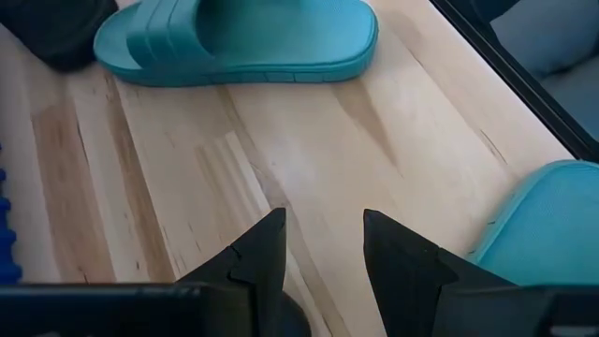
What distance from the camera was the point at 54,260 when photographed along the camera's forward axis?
0.804 ft

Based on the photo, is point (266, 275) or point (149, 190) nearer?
point (266, 275)

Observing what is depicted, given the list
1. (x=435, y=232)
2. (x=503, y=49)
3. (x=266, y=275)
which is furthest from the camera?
(x=503, y=49)

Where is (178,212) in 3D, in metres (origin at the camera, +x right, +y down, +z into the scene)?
(-0.102, 0.034, 0.250)

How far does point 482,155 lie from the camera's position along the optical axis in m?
0.244

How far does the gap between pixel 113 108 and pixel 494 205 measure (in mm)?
346

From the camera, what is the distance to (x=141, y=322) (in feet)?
0.120

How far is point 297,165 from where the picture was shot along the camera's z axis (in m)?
0.255

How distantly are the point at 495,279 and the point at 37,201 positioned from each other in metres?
0.339

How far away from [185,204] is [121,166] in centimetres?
7.4

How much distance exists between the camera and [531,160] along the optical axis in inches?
9.43

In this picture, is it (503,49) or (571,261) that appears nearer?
(571,261)

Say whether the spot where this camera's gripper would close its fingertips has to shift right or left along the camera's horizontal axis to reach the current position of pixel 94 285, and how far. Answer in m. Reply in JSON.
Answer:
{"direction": "left", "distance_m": 0.035}

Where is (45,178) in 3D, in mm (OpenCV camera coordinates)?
(-232, 7, 271)

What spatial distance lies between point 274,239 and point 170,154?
0.218 m

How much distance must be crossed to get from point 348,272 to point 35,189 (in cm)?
28.3

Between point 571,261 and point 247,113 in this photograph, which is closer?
point 571,261

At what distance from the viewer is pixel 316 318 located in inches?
8.51

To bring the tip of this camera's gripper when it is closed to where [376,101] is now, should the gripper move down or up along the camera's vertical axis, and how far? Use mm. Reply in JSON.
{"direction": "up", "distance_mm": 80}

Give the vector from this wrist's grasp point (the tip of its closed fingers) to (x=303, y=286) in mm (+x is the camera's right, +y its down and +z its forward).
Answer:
(-9, 67, 115)

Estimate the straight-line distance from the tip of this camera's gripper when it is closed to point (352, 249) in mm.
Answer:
130

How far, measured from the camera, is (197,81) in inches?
11.13

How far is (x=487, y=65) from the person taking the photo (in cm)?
26.8

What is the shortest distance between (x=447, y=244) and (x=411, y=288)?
178mm

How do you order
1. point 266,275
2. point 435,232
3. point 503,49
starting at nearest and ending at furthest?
point 266,275 → point 435,232 → point 503,49

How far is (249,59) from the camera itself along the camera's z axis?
0.868 feet

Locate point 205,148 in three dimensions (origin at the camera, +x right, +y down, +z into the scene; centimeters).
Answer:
(-8.5, -2.0, 26.7)
